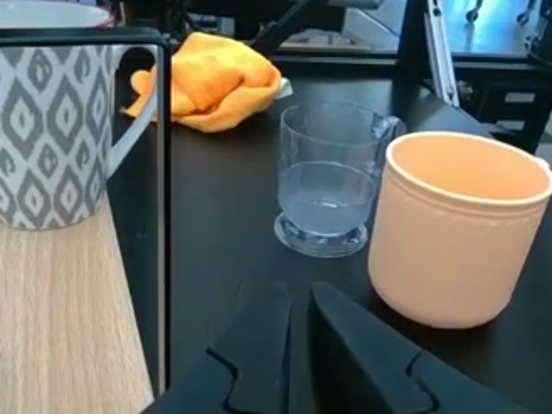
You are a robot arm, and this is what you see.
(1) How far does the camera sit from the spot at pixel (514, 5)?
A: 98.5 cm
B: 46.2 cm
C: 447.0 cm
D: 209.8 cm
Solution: C
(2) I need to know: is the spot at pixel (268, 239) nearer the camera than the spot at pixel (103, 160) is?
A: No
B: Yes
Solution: A
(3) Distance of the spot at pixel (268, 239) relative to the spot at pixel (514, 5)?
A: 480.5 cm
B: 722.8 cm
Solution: A
